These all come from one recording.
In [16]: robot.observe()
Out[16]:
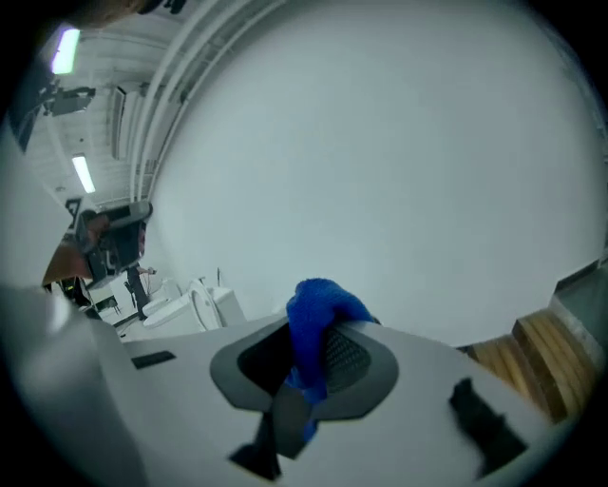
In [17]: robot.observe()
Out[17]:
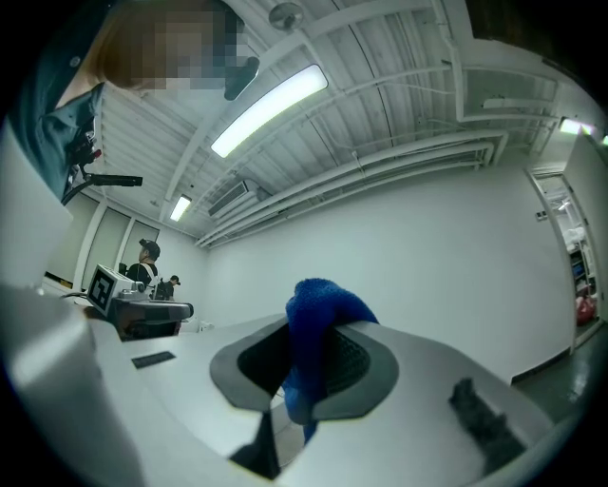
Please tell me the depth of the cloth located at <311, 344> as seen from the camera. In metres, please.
Roughly 0.076 m from the viewpoint.

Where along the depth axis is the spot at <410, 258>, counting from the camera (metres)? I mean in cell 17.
Somewhere near 1.185 m.

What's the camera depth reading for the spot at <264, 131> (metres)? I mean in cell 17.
It's about 1.332 m away.

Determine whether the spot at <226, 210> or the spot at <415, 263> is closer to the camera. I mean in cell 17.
The closer one is the spot at <415, 263>.

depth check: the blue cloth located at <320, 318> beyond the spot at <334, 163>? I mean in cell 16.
no

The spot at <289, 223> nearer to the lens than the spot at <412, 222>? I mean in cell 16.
no

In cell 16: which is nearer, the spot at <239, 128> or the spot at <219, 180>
Should be the spot at <239, 128>.

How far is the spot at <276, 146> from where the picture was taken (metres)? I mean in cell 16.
I'd estimate 0.735 m.

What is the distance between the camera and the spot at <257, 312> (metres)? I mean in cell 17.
I'd say 2.044 m.

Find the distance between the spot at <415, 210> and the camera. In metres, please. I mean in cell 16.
The spot at <415, 210> sits about 0.531 m away.

